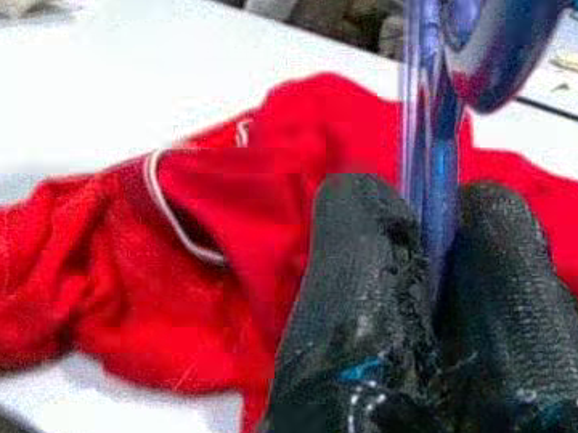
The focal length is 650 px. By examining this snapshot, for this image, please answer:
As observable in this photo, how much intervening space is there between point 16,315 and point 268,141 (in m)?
0.199

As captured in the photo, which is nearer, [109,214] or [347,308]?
[347,308]

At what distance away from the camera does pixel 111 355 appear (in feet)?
1.093

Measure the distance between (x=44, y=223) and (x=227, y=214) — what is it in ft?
0.319

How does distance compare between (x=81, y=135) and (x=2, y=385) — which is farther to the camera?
(x=81, y=135)

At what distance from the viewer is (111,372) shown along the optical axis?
333mm

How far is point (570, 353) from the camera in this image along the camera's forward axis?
6.0 centimetres

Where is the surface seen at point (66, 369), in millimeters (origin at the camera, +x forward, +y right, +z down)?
(335, -105, 73)

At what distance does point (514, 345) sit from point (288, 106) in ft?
1.494

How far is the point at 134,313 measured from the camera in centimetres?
35.4

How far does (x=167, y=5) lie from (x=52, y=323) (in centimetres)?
63.2

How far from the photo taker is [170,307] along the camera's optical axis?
0.360 m

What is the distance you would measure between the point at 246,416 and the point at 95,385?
0.073 m

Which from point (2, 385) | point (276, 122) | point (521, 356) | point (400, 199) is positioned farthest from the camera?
point (276, 122)

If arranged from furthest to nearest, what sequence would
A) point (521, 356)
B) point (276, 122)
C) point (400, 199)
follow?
1. point (276, 122)
2. point (400, 199)
3. point (521, 356)

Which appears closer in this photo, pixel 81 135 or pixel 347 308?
pixel 347 308

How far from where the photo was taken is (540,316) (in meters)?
0.063

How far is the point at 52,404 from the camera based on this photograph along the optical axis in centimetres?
31.7

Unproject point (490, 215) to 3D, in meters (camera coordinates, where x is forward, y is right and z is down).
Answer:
(0.079, 0.025, 0.000)

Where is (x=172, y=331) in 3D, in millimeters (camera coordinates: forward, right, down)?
(351, -59, 58)

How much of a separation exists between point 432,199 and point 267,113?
43.0cm

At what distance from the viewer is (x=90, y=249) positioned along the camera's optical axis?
14.77 inches

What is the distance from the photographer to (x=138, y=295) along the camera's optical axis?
0.360 meters
